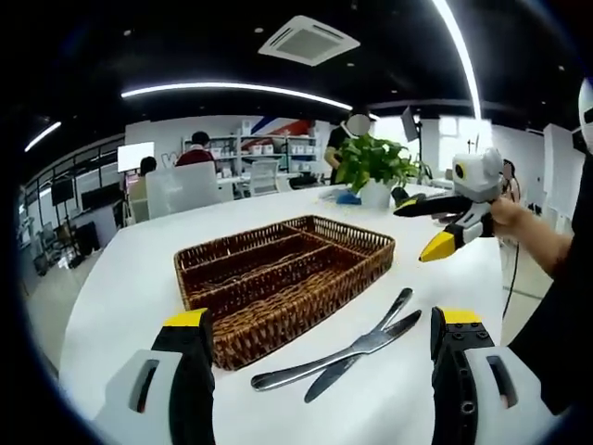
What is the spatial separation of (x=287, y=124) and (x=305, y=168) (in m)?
1.202

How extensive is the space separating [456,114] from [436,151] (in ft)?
3.445

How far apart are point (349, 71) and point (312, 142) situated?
2.318m

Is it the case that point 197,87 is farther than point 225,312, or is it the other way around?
point 197,87

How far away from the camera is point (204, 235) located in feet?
1.741

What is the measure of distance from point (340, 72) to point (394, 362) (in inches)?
152.29

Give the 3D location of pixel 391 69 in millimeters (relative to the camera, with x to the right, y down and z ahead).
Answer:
(1346, -2766, 2376)

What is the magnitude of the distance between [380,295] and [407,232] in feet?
1.056

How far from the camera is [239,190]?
2.796 meters

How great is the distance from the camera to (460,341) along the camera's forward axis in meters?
0.058

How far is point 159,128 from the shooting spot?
279.6 cm

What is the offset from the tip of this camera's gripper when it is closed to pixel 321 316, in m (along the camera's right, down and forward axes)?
(0.013, 0.063, 0.111)

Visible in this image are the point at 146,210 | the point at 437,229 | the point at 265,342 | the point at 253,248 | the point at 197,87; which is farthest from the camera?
the point at 197,87

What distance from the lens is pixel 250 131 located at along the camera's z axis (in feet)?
12.357

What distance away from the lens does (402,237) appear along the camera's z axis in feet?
1.617

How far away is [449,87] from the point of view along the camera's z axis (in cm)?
242.6

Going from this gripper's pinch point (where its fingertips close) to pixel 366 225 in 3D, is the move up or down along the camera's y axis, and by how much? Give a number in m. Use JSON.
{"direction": "up", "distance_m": 0.059}

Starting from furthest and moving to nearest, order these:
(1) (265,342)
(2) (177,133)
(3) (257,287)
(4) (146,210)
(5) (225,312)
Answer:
(2) (177,133), (4) (146,210), (3) (257,287), (5) (225,312), (1) (265,342)

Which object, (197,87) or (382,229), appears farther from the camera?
(197,87)

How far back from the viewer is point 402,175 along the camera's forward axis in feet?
2.275

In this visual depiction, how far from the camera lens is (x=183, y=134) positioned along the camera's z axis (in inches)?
122.89

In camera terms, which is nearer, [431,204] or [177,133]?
[431,204]

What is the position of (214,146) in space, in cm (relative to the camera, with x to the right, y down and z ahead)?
(-206.0, -170.6, 344.5)

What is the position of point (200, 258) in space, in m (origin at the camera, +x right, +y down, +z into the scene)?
(-0.222, 0.058, 0.337)

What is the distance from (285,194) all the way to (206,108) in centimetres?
364.3

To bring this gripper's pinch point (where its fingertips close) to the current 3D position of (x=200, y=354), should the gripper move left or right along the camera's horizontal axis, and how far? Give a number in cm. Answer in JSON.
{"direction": "left", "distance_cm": 4.7}

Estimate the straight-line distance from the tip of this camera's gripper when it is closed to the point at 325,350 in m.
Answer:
0.110
